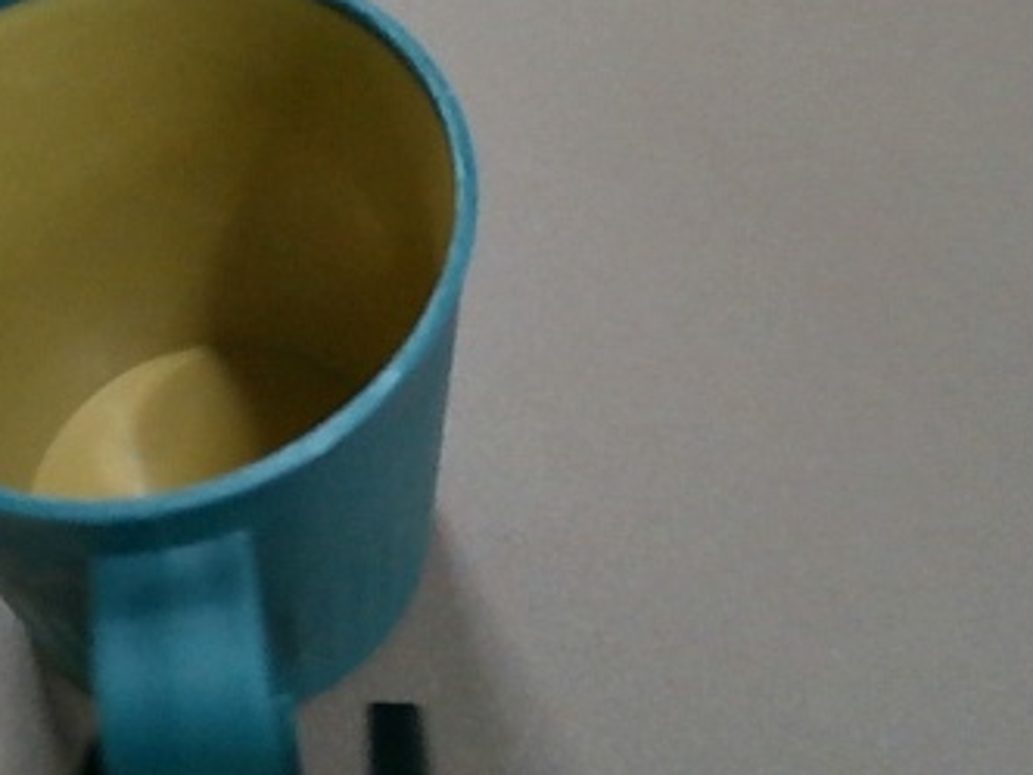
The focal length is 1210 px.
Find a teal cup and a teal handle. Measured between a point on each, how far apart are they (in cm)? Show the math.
Teal cup: pixel (126, 244), depth ≈ 20.7 cm
Teal handle: pixel (194, 711), depth ≈ 11.7 cm
Gap in the image plane ≈ 5.8 cm
Depth gap = 20.7 - 11.7 = 9.0 cm
Distance = √(gap in the image plane² + depth gap²) = √(5.8² + 9.0²) = 10.7 cm
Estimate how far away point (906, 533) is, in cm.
21.8
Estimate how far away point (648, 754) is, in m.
0.20
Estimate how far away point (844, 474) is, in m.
0.22
